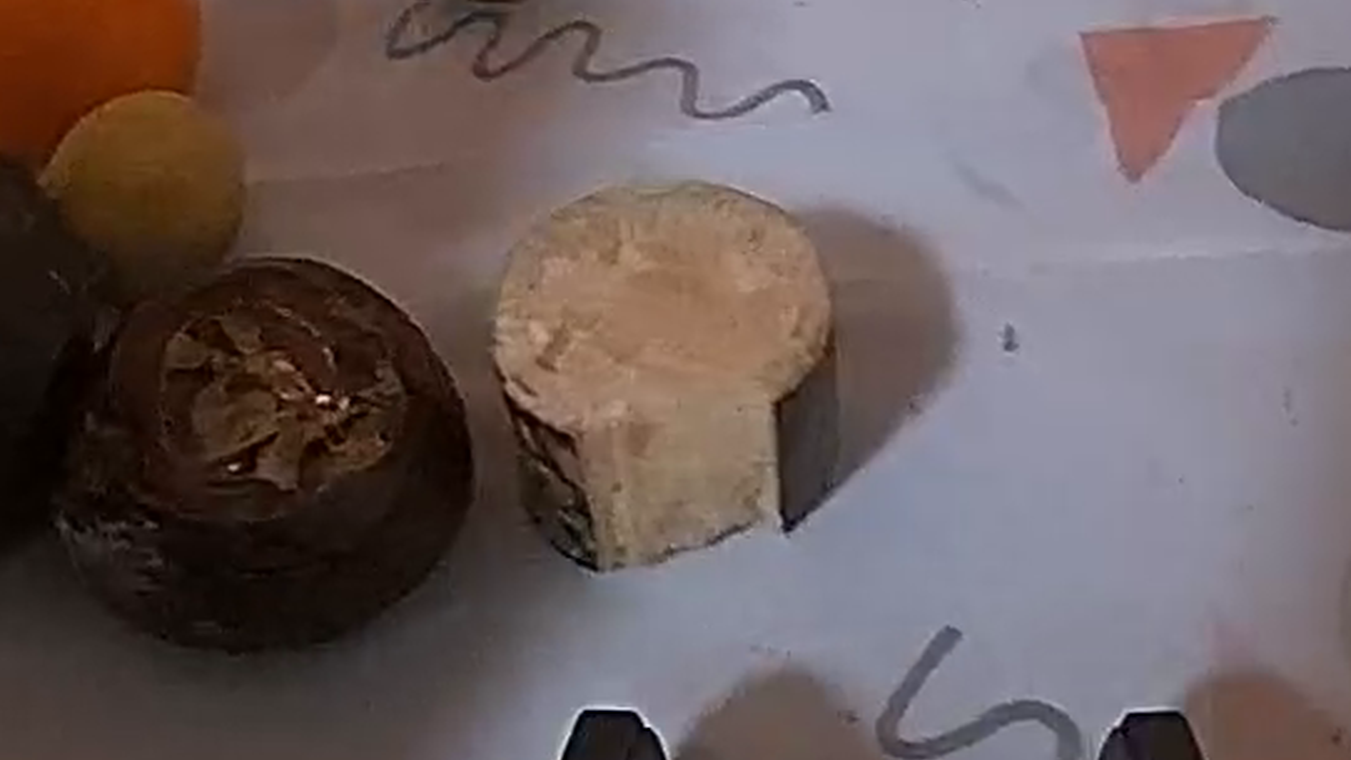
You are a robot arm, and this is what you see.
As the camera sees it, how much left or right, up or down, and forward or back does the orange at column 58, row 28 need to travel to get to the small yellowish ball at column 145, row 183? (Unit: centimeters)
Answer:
right 1.8, down 2.1, back 0.6
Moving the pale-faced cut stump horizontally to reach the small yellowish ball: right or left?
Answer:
left
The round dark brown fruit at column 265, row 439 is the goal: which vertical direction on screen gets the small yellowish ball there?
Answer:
down
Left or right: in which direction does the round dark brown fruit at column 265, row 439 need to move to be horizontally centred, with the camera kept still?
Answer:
right
